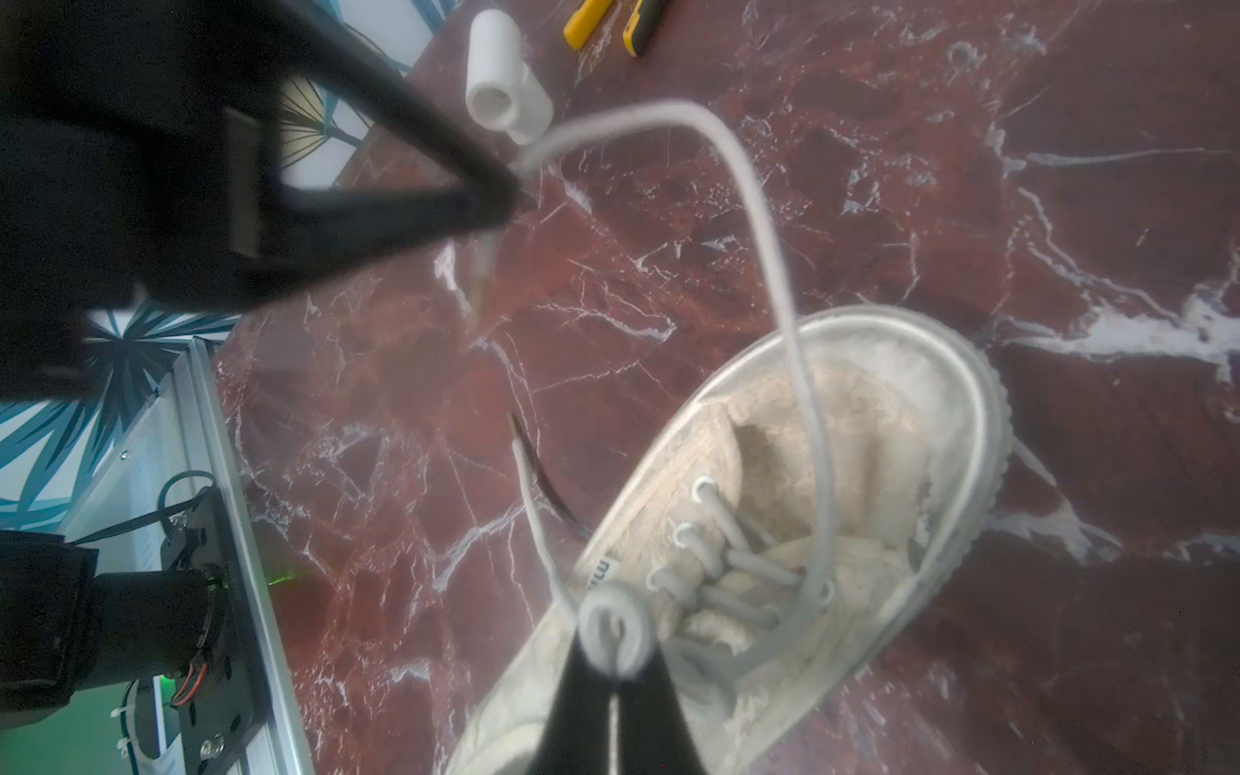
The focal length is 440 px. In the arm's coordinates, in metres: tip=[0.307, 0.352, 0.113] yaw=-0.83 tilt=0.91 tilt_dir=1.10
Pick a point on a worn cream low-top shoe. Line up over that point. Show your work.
Worn cream low-top shoe: pixel (865, 402)
Spot straight below the gripper: (665, 613)
Gap right in the picture ≈ 0.063 m
Gap up in the picture ≈ 0.056 m
Picture right, in the arm's axes = (cos(yaw), sin(yaw)) = (cos(-0.83), sin(-0.83)) = (0.675, -0.738)
Picture up, in the arm's axes = (-sin(yaw), cos(yaw)) = (0.738, 0.675)
Move = gap right × picture right + gap up × picture up = 0.063 × (0.675, -0.738) + 0.056 × (0.738, 0.675) = (0.084, -0.009) m
New position = tip + move = (0.307, 0.352) + (0.084, -0.009) = (0.391, 0.343) m
Length of the move = √(0.084² + (-0.009)²) = 0.084 m
Lined up to begin with (within 0.02 m)? 0.084 ≥ 0.02, so no
